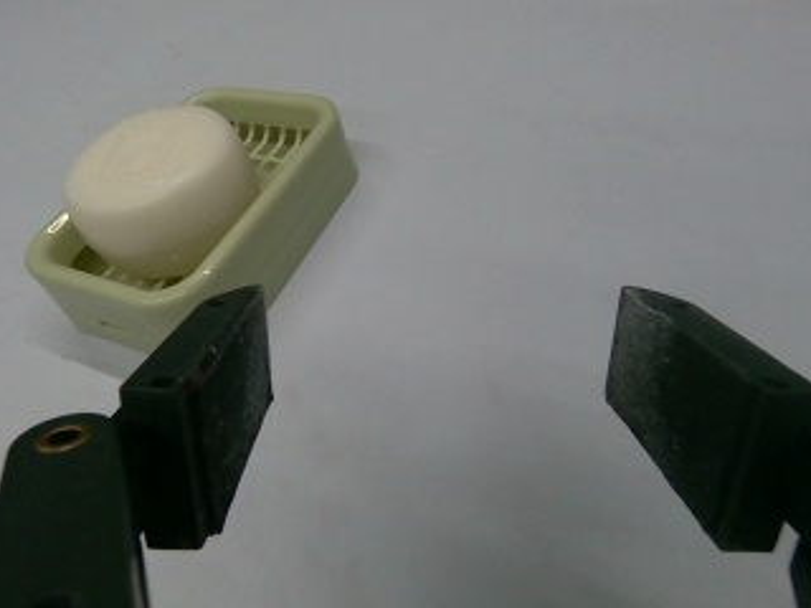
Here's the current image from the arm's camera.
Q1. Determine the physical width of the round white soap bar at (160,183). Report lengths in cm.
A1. A grasp on the round white soap bar at (160,183) requires a jaw opening of about 6.3 centimetres.

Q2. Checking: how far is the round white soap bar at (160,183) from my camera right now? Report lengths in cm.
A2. The camera is separated from the round white soap bar at (160,183) by 17.9 centimetres.

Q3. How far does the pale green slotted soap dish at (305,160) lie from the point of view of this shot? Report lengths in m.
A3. Along the camera's viewing axis, the pale green slotted soap dish at (305,160) is 0.209 metres out.

